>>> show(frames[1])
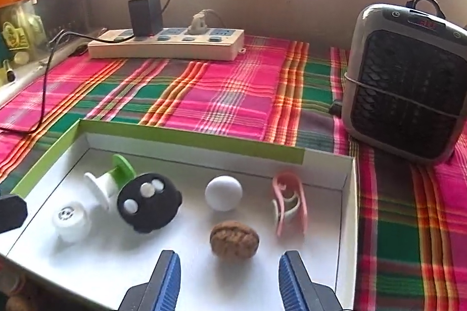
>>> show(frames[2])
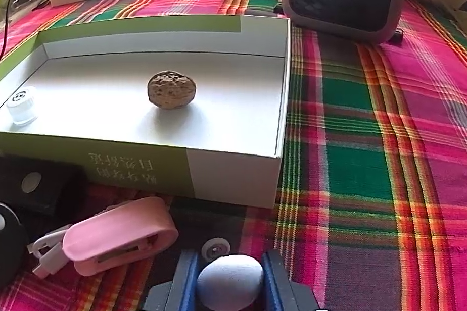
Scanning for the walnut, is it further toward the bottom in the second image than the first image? no
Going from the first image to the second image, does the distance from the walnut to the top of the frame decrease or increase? decrease
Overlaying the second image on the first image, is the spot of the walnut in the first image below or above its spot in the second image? below
